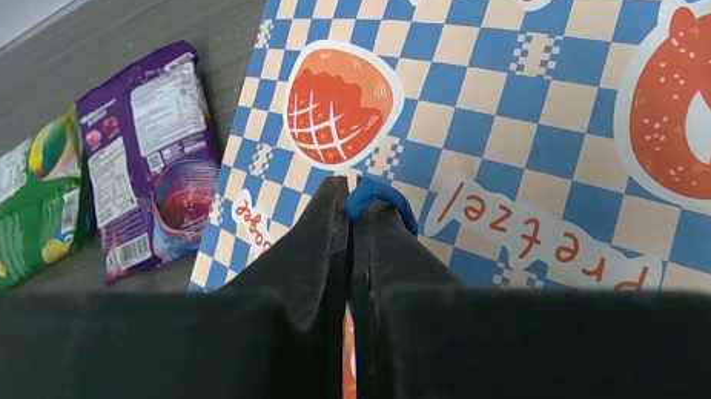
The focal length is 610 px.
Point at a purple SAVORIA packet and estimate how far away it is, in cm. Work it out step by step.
Position in the image: (148, 132)
Edges: (137, 62), (170, 259)
Size in the image = √((170 - 137)² + (259 - 62)²) = 200 px
Actual size ≈ 15.9 cm
Depth = focal length · actual size / size in the image = 610 · 15.9 / 200 = 48.5 cm
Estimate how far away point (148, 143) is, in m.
0.457
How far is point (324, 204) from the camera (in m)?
0.122
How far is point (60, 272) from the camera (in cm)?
53.0
